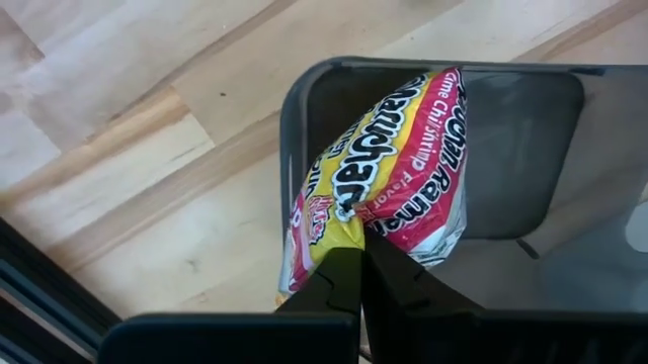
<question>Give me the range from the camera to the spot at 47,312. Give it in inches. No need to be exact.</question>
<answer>9 inches.</answer>
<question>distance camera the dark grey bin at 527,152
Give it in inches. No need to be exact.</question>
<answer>Maybe 9 inches.</answer>
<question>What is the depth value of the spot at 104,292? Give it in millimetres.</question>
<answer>246 millimetres or so.</answer>
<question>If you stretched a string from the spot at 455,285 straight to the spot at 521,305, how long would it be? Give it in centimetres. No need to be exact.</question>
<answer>Around 7 centimetres, point to point.</answer>
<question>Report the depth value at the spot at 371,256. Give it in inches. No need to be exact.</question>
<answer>About 3 inches.</answer>
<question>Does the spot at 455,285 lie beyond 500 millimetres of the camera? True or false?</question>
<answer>False</answer>
